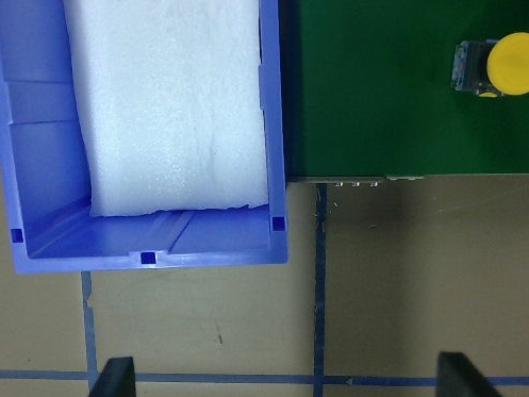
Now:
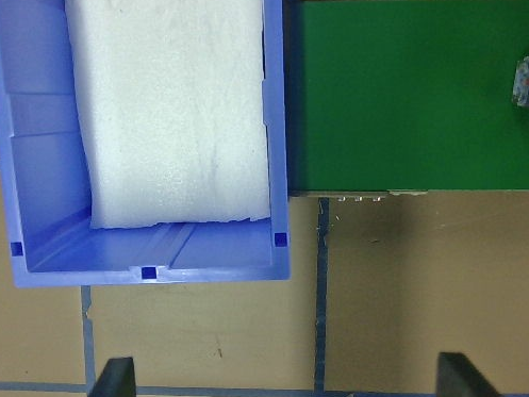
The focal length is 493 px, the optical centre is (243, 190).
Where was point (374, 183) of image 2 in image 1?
[367, 168]
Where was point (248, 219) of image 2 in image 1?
[246, 206]
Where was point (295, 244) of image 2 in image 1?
[293, 229]
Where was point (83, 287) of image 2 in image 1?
[83, 273]
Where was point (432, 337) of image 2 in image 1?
[431, 321]
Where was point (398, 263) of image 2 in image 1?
[396, 248]
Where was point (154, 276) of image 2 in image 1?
[154, 261]
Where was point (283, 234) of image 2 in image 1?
[281, 218]
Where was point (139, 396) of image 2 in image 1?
[140, 384]
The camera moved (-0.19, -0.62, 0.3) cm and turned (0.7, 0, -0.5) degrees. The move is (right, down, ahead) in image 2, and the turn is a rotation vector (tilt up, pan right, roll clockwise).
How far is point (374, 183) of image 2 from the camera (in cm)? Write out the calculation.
Same point in image 1: (367, 168)
Lens distortion: small
With the camera's turn undone = (367, 168) rotated by (-0.7, 0, 0.5) degrees = (367, 175)
Parallax in y = 175 − 183 = -8 px, too small to triangulate
Estimated depth ≈ 40.0 cm
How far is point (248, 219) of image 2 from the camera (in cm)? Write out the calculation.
Same point in image 1: (246, 206)
Lens distortion: small
With the camera's turn undone = (246, 206) rotated by (-0.7, 0, 0.5) degrees = (246, 212)
Parallax in y = 212 − 219 = -7 px, too small to triangulate
Estimated depth ≈ 45.3 cm
